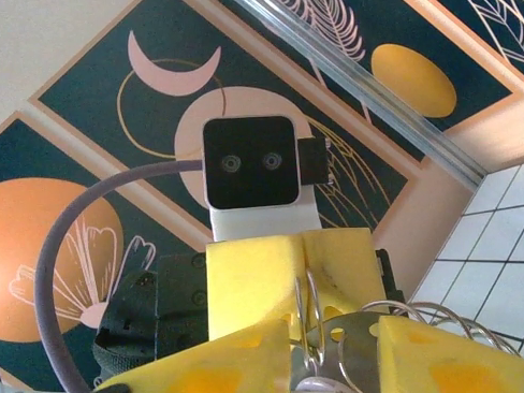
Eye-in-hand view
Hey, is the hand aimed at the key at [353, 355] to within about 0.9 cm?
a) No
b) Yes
a

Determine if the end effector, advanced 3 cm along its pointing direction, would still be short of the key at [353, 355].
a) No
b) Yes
a

